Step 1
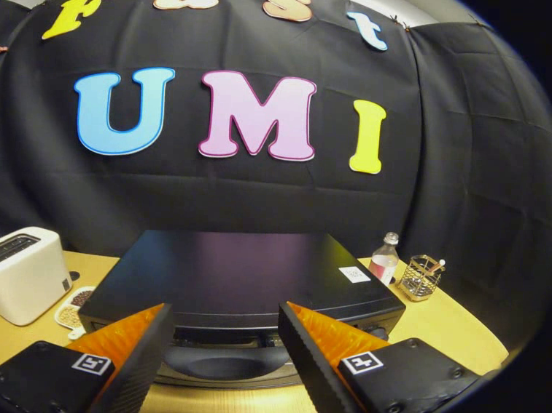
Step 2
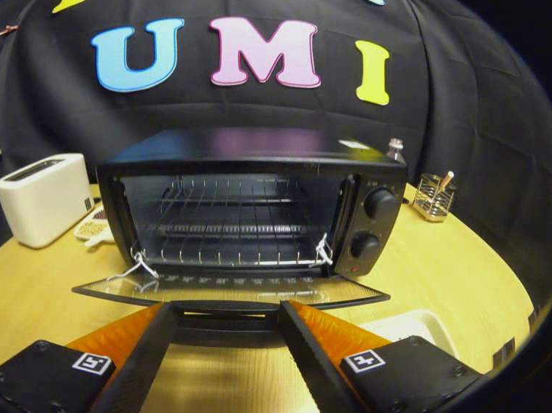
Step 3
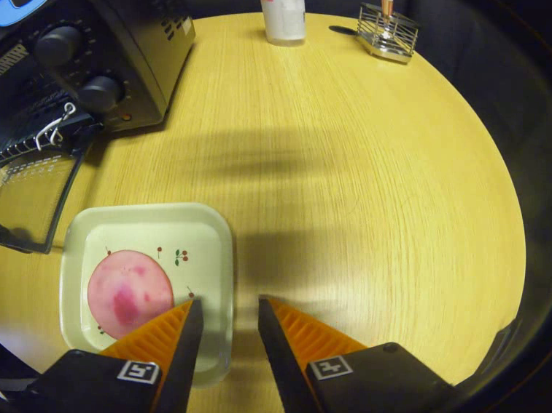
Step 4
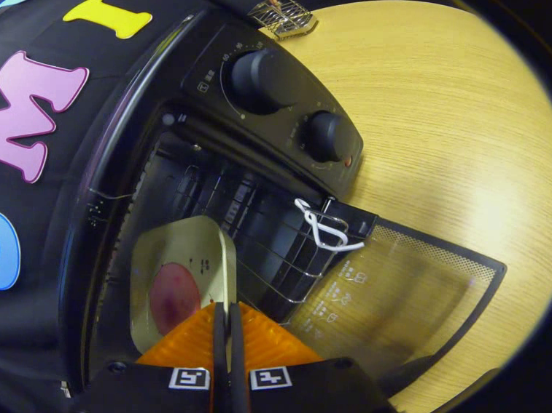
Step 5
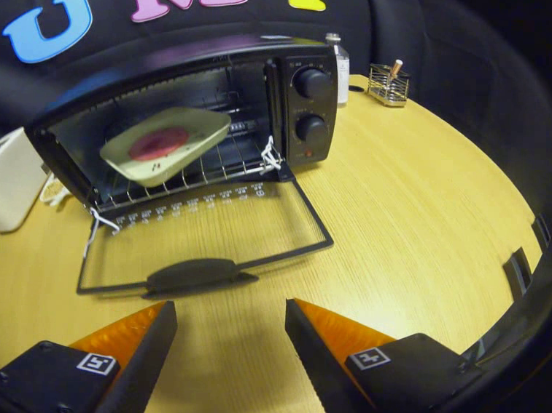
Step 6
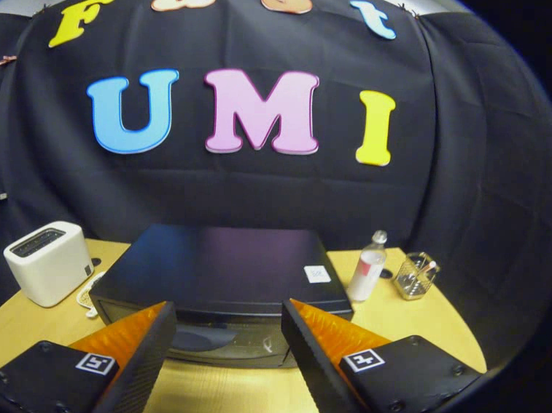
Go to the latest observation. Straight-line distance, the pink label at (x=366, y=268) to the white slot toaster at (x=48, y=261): 68 centimeters.
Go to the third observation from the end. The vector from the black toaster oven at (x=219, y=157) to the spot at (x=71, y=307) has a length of 12 centimeters.
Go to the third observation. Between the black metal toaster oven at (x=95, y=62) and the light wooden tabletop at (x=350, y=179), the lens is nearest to the black metal toaster oven.
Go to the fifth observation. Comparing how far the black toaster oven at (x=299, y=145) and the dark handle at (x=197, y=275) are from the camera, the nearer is the dark handle.
